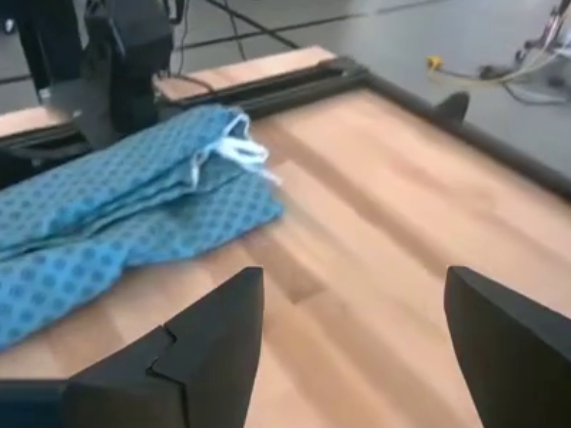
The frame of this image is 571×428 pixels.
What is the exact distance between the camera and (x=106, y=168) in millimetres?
459

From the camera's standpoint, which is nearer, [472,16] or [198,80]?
[198,80]

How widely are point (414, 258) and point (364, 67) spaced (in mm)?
420

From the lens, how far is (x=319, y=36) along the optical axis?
10.830 ft

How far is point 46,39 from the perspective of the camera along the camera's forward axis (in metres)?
0.883

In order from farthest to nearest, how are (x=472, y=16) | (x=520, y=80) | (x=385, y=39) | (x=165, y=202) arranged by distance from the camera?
(x=472, y=16) > (x=385, y=39) > (x=520, y=80) > (x=165, y=202)

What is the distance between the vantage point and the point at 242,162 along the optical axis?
507 mm

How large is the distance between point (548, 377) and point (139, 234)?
382mm

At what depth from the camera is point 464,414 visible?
337 mm

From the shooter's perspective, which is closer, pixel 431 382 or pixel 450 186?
pixel 431 382

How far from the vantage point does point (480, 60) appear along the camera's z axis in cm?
307.7

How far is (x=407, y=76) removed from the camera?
2.854 meters

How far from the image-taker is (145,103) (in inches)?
21.46

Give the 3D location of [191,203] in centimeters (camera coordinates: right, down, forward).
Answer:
(-9.4, -1.0, 47.1)

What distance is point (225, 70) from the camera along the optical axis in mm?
757

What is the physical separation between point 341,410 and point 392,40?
3.351 m

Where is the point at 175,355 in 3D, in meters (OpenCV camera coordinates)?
(-0.015, 0.020, 0.065)

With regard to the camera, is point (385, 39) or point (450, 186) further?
point (385, 39)

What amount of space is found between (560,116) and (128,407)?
118.62 inches

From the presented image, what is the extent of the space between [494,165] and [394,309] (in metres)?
0.297

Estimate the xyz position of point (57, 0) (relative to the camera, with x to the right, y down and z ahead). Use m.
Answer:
(-0.409, -0.385, 0.846)

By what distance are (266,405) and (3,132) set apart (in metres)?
0.490

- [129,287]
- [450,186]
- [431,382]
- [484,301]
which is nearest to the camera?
[484,301]
